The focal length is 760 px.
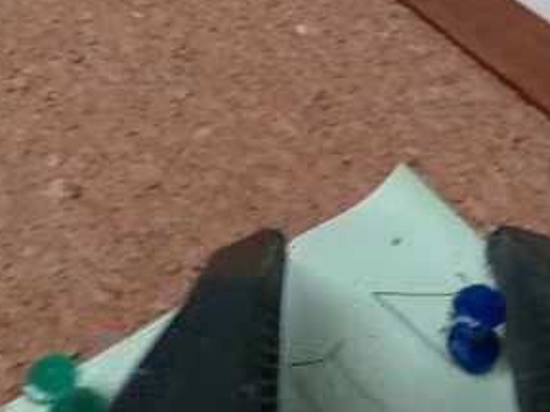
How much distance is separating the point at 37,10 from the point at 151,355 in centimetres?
11.2

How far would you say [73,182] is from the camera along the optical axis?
0.130 metres

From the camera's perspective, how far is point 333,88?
140mm

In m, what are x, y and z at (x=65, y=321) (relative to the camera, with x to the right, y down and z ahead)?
(-0.031, 0.017, 0.113)

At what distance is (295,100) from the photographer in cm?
13.9

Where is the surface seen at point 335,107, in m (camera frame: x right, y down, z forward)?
(0.011, -0.018, 0.137)

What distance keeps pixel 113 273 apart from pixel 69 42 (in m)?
0.059

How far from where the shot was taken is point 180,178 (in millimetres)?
129

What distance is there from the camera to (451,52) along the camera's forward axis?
14.5 cm

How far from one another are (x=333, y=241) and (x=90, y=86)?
0.194 feet

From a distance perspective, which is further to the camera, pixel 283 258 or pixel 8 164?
pixel 8 164

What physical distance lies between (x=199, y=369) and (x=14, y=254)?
63mm

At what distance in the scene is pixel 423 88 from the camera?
13.9 centimetres

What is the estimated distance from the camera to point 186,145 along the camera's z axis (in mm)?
133

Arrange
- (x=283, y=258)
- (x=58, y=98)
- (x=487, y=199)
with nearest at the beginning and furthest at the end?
(x=283, y=258) → (x=487, y=199) → (x=58, y=98)

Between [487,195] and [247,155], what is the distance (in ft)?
0.136

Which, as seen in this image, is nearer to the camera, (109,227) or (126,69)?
(109,227)

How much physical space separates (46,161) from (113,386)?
4.7 cm

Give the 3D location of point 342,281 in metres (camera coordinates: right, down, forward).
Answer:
(0.010, 0.011, 0.113)

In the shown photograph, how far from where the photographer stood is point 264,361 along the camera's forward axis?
7.4 centimetres

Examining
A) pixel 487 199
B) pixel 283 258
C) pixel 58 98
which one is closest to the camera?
pixel 283 258

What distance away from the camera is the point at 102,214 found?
0.411 ft
